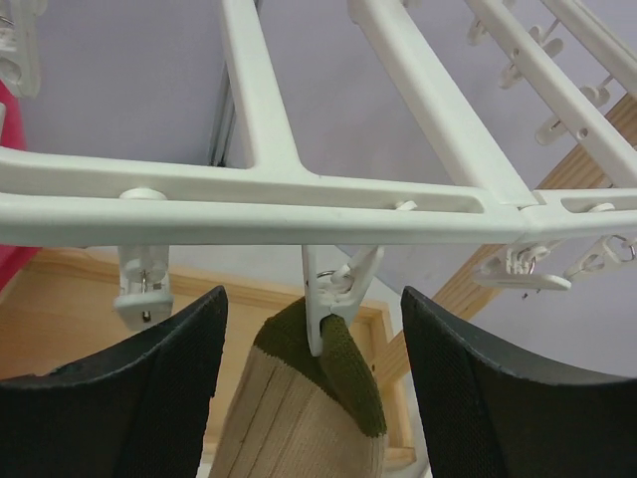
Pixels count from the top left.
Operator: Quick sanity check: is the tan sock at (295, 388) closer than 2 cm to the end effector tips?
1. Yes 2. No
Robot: 2.
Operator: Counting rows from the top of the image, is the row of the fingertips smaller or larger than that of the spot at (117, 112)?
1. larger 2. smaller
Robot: 1.
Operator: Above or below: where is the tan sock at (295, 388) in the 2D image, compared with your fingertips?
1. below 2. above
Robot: 1.
